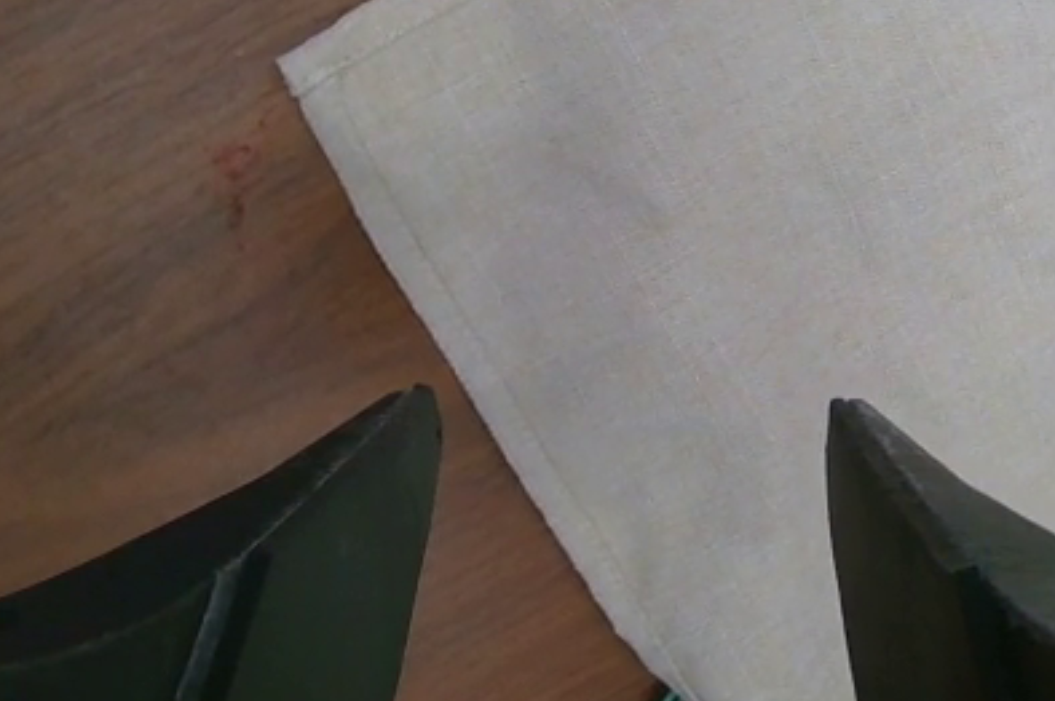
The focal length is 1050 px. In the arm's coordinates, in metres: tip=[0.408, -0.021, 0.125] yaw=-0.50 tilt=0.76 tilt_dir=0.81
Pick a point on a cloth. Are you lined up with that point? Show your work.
Cloth: pixel (1040, 89)
Spot straight below the gripper: (537, 294)
Error right in the image ~ 0.137 m
Error up in the image ~ 0.052 m
Image right, in the arm's axes = (cos(yaw), sin(yaw)) = (cos(-0.50), sin(-0.50)) = (0.878, -0.479)
Image up, in the arm's axes = (-sin(yaw), cos(yaw)) = (0.479, 0.878)
Move = error right * image right + error up * image up = 0.137 * (0.878, -0.479) + 0.052 * (0.479, 0.878) = (0.145, -0.020) m
New position = tip + move = (0.408, -0.021) + (0.145, -0.020) = (0.553, -0.041) m
Distance to move = sqrt(0.145**2 + (-0.020)**2) = 0.146 m
Lined up (within 0.02 m)? 0.146 >= 0.02, so no
